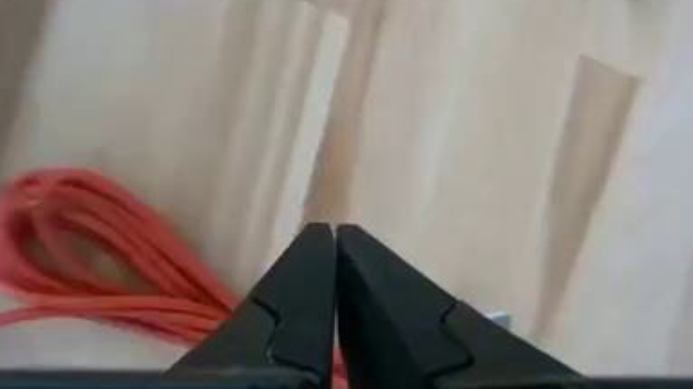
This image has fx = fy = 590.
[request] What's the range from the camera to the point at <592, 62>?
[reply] 228 millimeters
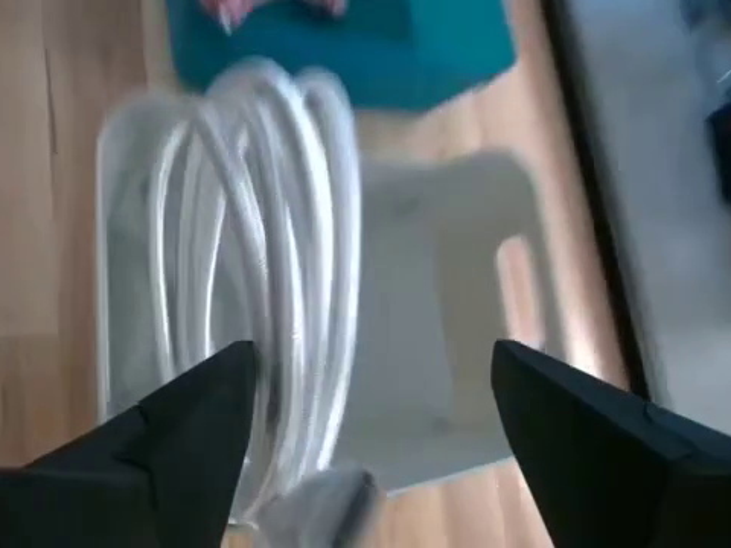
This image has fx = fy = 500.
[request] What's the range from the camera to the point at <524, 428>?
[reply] 93 millimeters
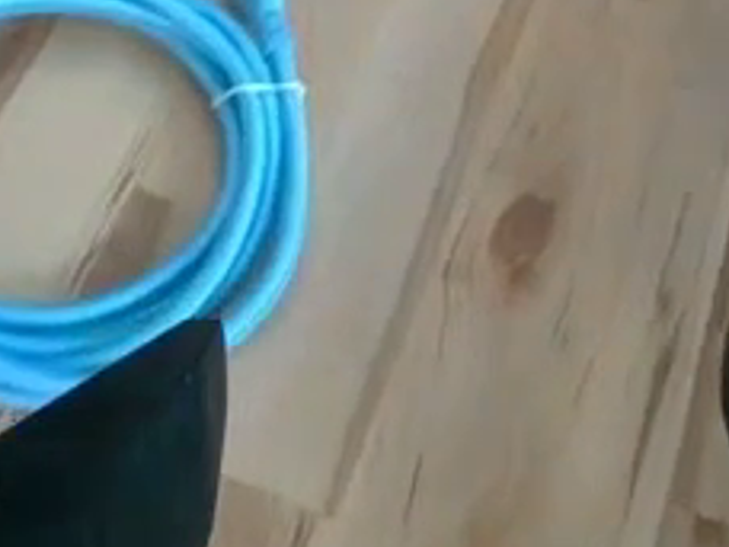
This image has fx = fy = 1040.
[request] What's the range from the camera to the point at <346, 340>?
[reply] 295 millimeters
